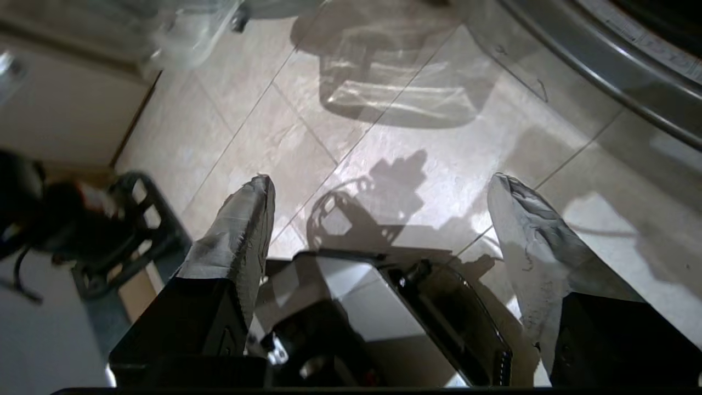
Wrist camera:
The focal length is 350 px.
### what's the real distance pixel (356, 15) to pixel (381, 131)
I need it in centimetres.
Taking depth into account, pixel (356, 15) and pixel (381, 131) are 29.3 cm apart.

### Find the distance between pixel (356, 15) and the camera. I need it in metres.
Looking through the camera, pixel (356, 15) is about 0.834 m away.

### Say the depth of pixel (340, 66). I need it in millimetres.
The depth of pixel (340, 66) is 849 mm.

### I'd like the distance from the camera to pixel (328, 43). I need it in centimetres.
The depth of pixel (328, 43) is 87.4 cm.

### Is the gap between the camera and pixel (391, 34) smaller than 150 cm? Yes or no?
Yes

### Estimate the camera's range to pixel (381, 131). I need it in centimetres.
In this image, the depth of pixel (381, 131) is roughly 78.3 cm.

